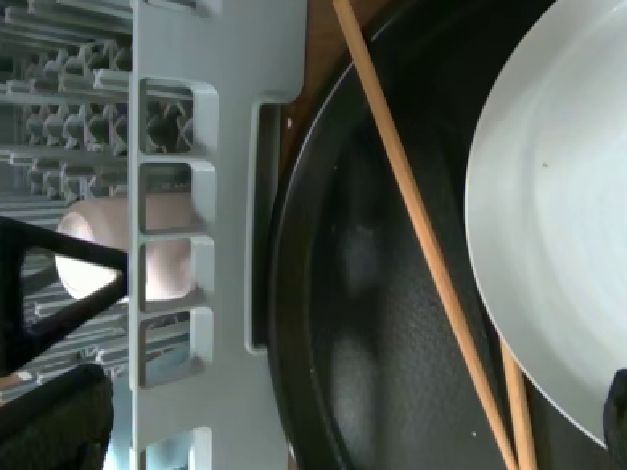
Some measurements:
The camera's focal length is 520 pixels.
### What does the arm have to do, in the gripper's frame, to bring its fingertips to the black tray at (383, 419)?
1.4 cm to the right, 15.3 cm down, 13.7 cm forward.

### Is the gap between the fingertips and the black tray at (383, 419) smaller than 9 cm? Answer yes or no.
No.

